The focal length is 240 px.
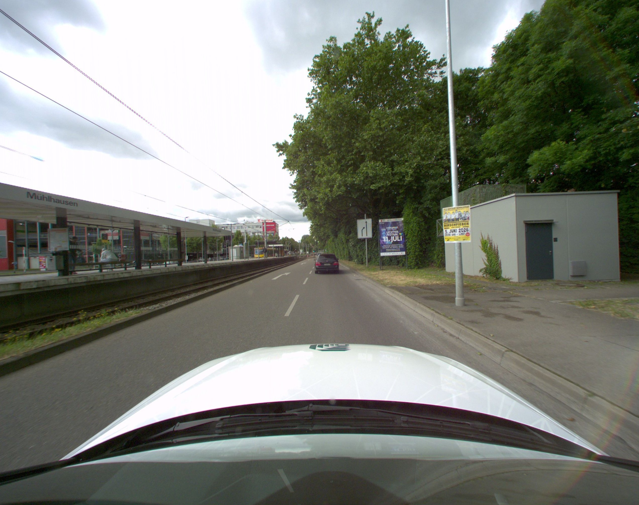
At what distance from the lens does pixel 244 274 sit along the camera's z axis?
2142 cm

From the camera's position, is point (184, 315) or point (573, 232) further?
point (573, 232)

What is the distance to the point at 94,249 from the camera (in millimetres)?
11555

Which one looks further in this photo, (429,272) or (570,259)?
(429,272)

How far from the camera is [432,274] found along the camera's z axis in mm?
12500

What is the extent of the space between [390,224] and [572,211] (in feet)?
31.6

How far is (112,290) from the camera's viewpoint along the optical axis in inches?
412

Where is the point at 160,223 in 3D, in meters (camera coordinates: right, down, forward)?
(-8.41, -1.54, 13.13)

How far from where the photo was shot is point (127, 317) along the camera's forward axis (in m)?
5.62

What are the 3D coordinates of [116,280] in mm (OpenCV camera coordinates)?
(-8075, 1111, 9938)

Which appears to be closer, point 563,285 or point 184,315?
point 184,315

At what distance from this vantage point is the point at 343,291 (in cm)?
943

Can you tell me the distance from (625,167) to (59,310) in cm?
2147

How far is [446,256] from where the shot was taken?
47.2 ft

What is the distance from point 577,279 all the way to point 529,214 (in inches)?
123

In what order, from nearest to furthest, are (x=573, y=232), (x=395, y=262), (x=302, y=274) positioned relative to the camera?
1. (x=573, y=232)
2. (x=302, y=274)
3. (x=395, y=262)

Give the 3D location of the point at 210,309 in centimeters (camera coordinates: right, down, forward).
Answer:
(-299, 155, 678)

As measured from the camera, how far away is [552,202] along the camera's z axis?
9.24m

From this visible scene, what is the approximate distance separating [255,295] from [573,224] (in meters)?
12.6

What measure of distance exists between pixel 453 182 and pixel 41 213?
1375 cm

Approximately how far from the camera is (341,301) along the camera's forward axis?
753 cm

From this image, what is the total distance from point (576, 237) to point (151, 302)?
1608cm

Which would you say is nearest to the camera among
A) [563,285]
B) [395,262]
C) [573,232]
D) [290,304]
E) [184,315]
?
[184,315]
